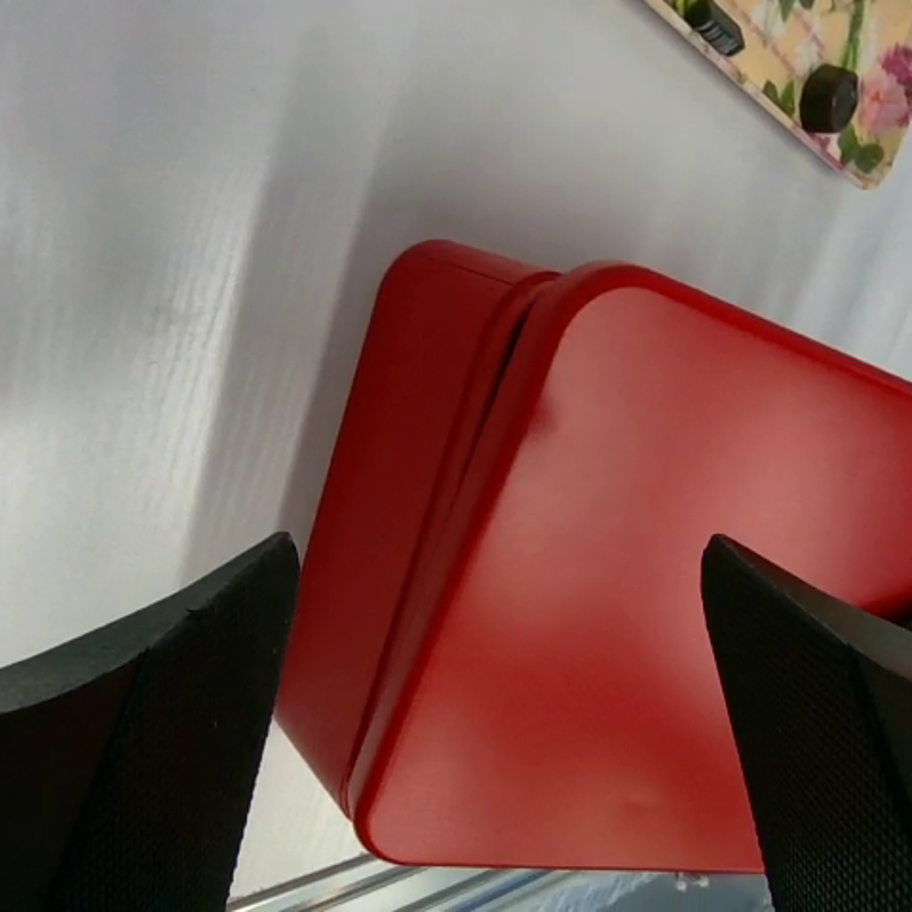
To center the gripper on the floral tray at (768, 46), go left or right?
Right
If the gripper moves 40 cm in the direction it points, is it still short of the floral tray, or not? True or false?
False
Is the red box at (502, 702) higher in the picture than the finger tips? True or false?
False
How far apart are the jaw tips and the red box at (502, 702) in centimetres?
6.6 cm
